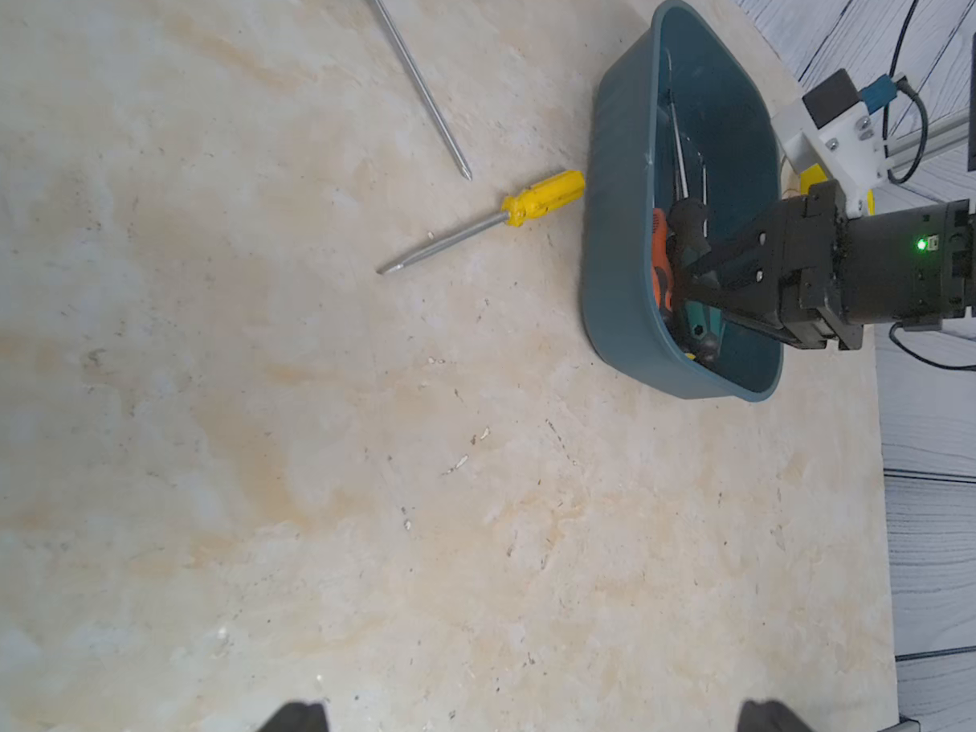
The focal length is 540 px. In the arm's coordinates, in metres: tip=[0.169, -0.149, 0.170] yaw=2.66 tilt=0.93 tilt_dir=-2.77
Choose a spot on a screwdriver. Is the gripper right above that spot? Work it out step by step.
Screwdriver: at (560, 189)
Spot straight below the gripper: (250, 602)
Gap right in the picture ≈ 0.156 m
Gap up in the picture ≈ 0.217 m
Picture right, in the arm's axes = (cos(yaw), sin(yaw)) = (cos(2.66), sin(2.66)) = (-0.886, 0.463)
Picture up, in the arm's axes = (-sin(yaw), cos(yaw)) = (-0.463, -0.886)
Move = gap right × picture right + gap up × picture up = 0.156 × (-0.886, 0.463) + 0.217 × (-0.463, -0.886) = (-0.239, -0.120) m
Goal = tip + move = (0.169, -0.149) + (-0.239, -0.120) = (-0.070, -0.269) m
Distance to move = √((-0.239)² + (-0.120)²) = 0.267 m
Lined up (within 0.02 m)? 0.267 ≥ 0.02, so no
